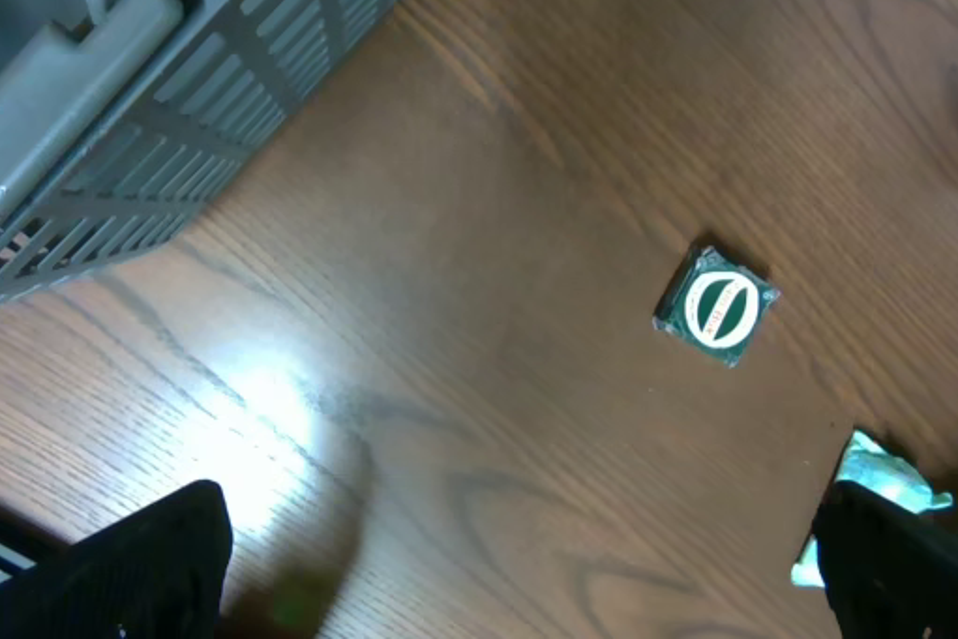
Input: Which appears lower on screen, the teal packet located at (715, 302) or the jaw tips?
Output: the jaw tips
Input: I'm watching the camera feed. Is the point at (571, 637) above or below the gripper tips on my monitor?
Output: below
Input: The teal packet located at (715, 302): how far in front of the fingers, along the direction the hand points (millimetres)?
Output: ~300 millimetres
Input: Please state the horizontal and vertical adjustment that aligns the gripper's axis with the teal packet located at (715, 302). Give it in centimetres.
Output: 13 centimetres right; 11 centimetres down
